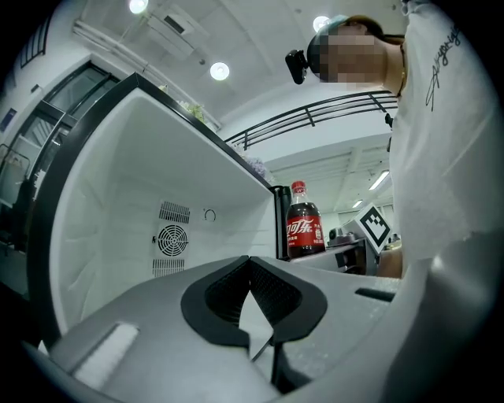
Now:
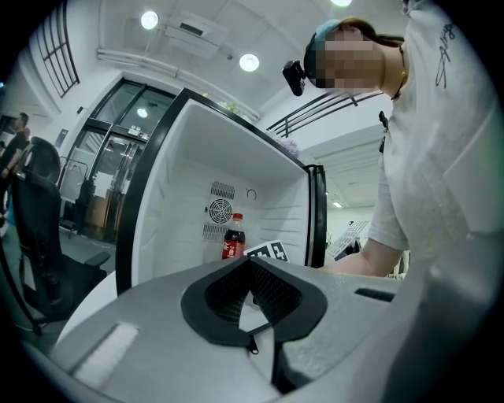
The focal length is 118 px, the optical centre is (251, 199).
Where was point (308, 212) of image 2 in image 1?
[275, 236]
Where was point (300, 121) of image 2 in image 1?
[259, 136]
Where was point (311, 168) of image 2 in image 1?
[277, 189]
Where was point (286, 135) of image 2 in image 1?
[244, 148]
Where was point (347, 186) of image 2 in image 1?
hidden
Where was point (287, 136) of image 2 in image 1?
[246, 150]
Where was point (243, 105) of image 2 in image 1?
[205, 113]
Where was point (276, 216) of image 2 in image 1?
[240, 242]
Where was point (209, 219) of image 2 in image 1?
[158, 252]
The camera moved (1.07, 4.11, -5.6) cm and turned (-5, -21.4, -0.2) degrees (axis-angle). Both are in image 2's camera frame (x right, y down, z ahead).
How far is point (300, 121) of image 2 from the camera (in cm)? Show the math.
Same point in image 1: (259, 136)
Lens distortion: too large to triangulate
Depth by eye ≈ 223.7 cm
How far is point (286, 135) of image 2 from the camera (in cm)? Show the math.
Same point in image 1: (244, 148)
Lens distortion: too large to triangulate
Depth by eye ≈ 249.0 cm
